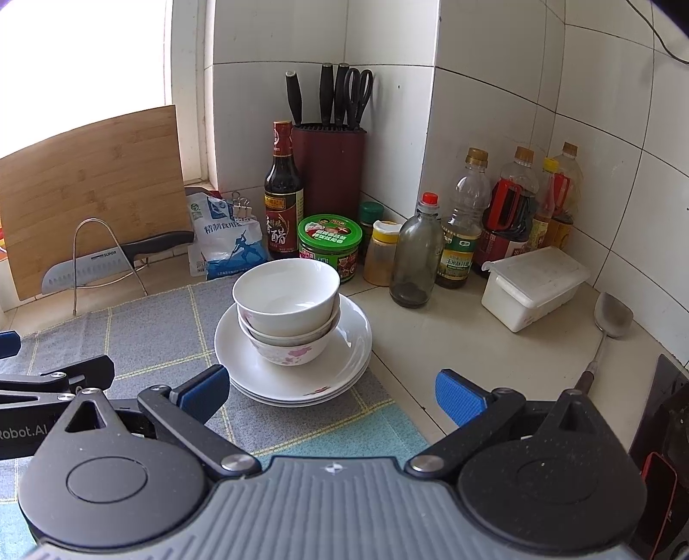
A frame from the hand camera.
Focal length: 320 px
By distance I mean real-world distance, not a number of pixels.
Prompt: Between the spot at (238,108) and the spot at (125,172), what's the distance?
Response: Roughly 22.6 centimeters.

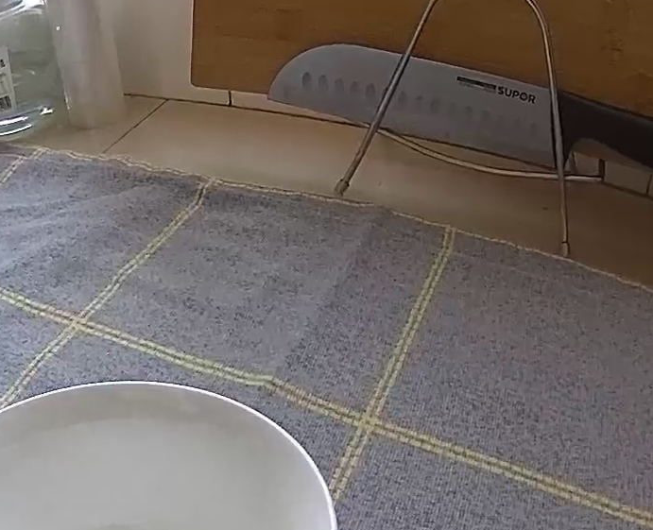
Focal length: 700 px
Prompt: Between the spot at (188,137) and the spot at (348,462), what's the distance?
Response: Roughly 31.2 centimeters.

